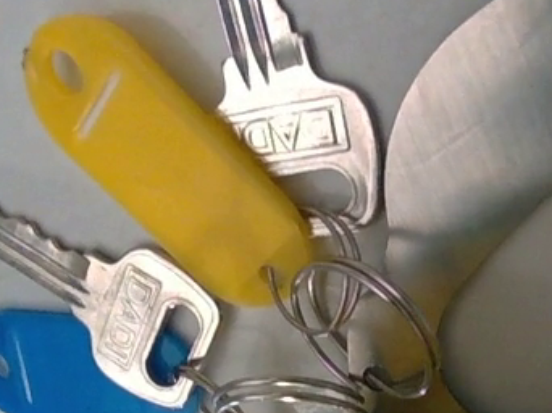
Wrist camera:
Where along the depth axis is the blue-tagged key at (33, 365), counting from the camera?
Around 11 cm
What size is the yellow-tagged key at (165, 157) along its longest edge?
Around 5 cm
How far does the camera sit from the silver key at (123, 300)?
Around 10 cm
